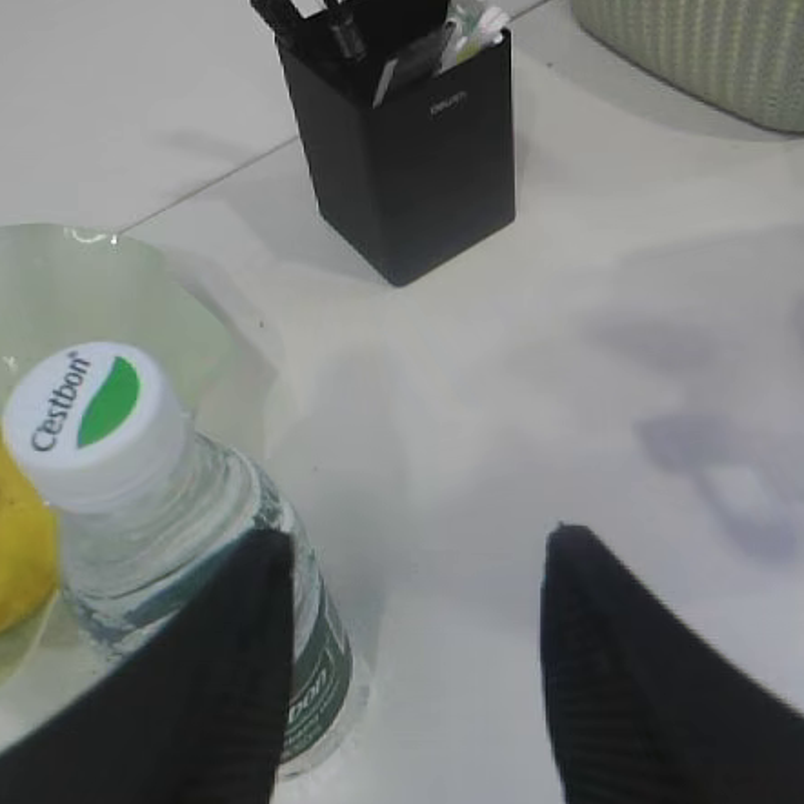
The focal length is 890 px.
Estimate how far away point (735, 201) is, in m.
0.439
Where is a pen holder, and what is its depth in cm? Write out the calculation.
Location: (412, 171)
Endpoints: (306, 153), (511, 102)
Size in pixels = √((511 - 306)² + (153 - 102)²) = 211 px
Physical size ≈ 9.9 cm
Depth = focal length × physical size / size in pixels = 890 × 9.9 / 211 = 41.8 cm
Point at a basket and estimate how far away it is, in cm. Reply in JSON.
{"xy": [759, 35], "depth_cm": 42.0}
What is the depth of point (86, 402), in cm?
17.5
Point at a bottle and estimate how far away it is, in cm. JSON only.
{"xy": [150, 495], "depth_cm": 18.2}
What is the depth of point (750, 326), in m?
0.390
